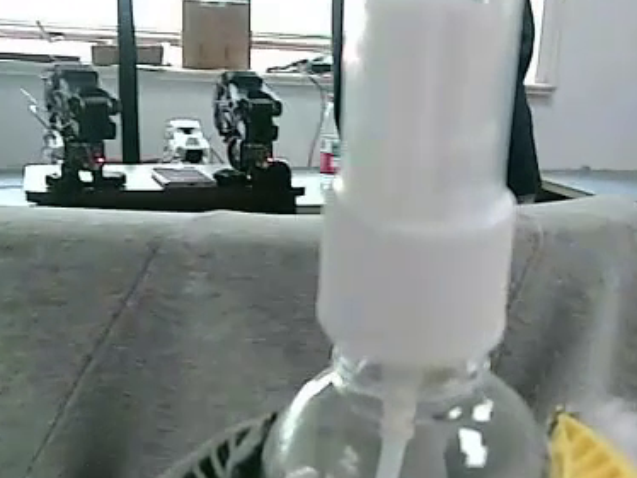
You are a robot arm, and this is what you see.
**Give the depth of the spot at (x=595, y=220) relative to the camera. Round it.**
49 cm.

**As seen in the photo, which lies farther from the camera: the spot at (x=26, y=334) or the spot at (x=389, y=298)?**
The spot at (x=26, y=334).

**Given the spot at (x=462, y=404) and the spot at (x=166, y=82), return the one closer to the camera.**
The spot at (x=462, y=404).

